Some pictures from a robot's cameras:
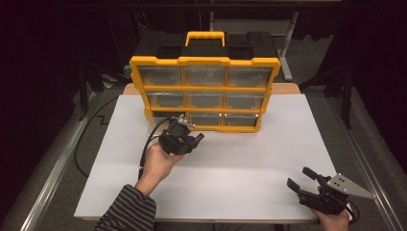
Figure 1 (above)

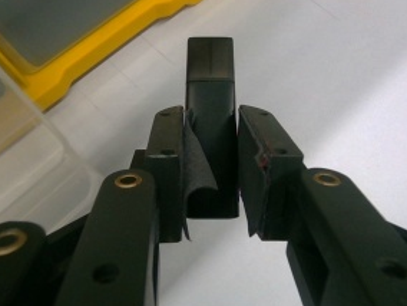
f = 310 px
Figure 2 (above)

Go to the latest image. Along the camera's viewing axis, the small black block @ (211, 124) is 10.8 centimetres out.
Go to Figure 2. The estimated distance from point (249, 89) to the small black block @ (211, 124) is 12.0 centimetres.
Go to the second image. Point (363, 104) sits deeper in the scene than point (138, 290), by 17.5 centimetres.
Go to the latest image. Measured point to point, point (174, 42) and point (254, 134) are 15.8 centimetres apart.
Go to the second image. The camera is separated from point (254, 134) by 9.2 centimetres.
